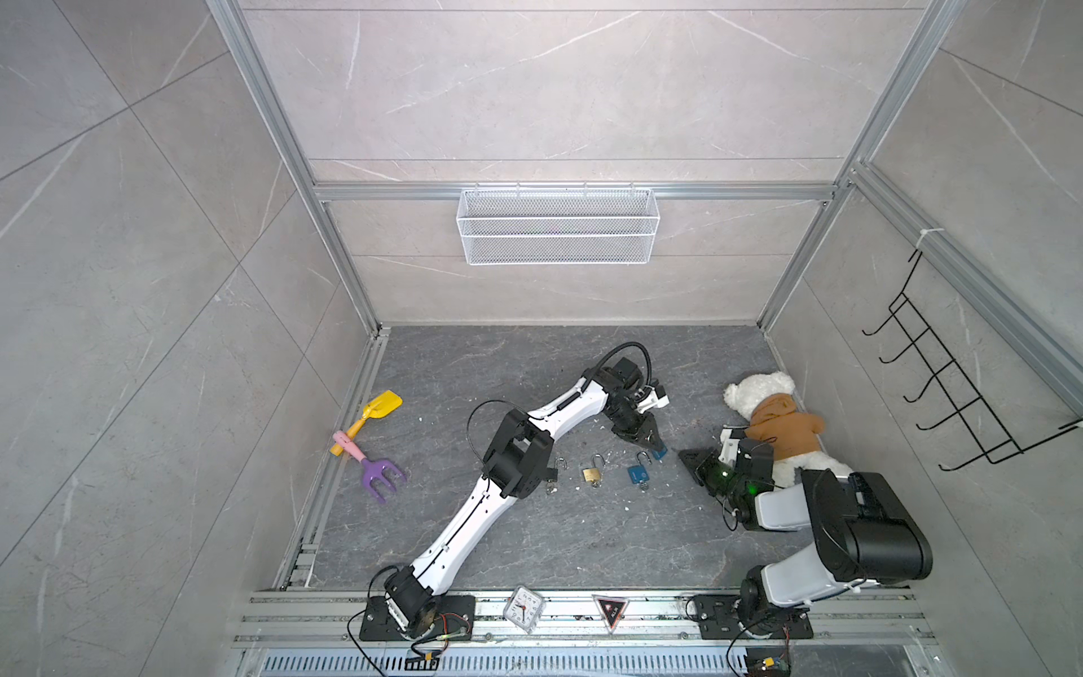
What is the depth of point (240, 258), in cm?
74.4
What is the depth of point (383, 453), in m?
0.972
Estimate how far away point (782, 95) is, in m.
0.806
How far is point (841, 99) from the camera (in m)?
0.811
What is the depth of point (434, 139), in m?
0.860
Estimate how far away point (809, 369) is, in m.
1.094
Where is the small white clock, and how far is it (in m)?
(523, 609), 0.745 m
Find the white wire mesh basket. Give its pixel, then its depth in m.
(488, 233), 0.955 m
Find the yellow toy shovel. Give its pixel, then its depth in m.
(389, 402), 1.060 m
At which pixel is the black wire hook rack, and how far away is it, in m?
(997, 444), 0.592 m
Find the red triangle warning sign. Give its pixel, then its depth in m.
(612, 610), 0.753 m
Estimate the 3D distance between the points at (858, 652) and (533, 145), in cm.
114.2
